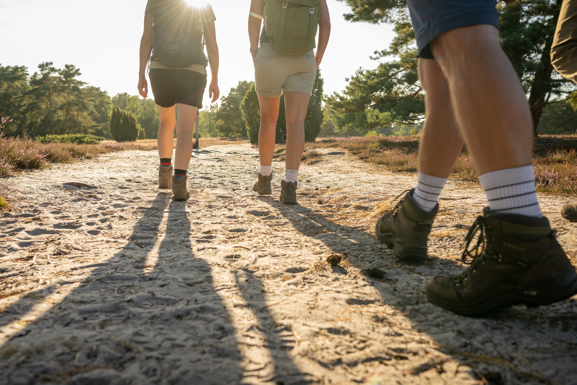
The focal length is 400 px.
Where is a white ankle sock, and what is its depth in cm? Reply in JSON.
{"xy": [512, 191], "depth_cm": 69.0}
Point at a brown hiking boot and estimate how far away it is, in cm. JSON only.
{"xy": [407, 229], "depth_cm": 83.9}
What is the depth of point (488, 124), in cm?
69.2
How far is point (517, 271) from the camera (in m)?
0.679
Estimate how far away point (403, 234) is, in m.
0.841
